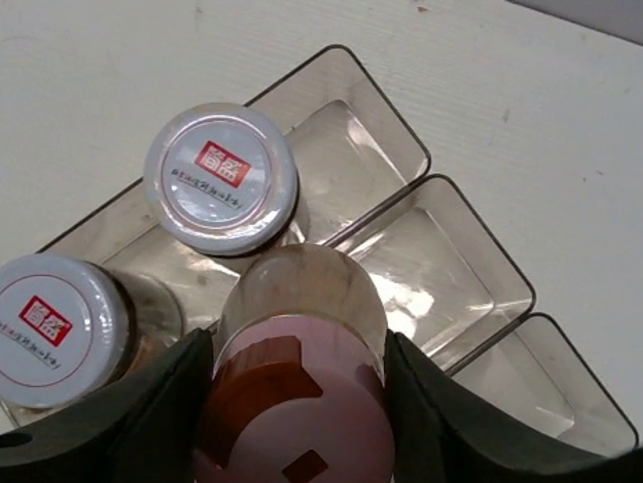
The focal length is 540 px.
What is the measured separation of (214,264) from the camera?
12.30 inches

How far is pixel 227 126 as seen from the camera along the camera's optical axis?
0.22 metres

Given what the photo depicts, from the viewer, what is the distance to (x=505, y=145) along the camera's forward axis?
320 mm

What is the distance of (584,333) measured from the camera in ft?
0.99

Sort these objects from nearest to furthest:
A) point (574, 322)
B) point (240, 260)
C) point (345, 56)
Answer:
point (240, 260), point (345, 56), point (574, 322)

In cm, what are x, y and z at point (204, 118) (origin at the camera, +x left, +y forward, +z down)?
(4.7, 22.2, -4.9)

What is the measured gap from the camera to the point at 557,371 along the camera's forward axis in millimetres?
291

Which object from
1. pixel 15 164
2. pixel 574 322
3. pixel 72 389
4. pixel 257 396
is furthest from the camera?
pixel 15 164

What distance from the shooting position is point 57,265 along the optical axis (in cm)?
21.5

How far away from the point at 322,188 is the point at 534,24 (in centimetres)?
16.0

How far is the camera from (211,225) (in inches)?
8.47

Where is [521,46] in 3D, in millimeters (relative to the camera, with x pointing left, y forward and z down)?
(-118, 329, -115)

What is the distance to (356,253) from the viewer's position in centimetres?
31.1

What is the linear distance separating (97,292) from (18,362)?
0.04 metres

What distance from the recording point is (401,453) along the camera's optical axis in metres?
0.12

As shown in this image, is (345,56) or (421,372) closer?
(421,372)

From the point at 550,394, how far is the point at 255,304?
0.23m

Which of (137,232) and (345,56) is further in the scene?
(137,232)

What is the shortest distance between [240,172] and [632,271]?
0.23 meters

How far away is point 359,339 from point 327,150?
208 mm

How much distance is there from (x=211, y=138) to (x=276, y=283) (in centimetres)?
9.6

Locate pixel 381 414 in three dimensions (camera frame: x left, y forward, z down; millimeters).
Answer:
(-13, 111, 36)

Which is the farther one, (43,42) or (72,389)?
(43,42)
